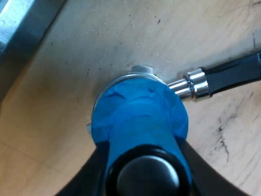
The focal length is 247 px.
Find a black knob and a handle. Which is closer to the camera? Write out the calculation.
Black knob: pixel (147, 175), depth ≈ 7.7 cm
Handle: pixel (234, 75), depth ≈ 19.0 cm
Comparison: 7.7 < 19.0
Closer: black knob
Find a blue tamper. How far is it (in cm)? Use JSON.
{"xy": [139, 110], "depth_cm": 10.7}
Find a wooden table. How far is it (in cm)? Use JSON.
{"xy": [61, 122], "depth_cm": 20.1}
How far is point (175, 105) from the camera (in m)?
0.124
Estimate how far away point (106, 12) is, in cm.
20.1
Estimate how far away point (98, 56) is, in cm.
20.2
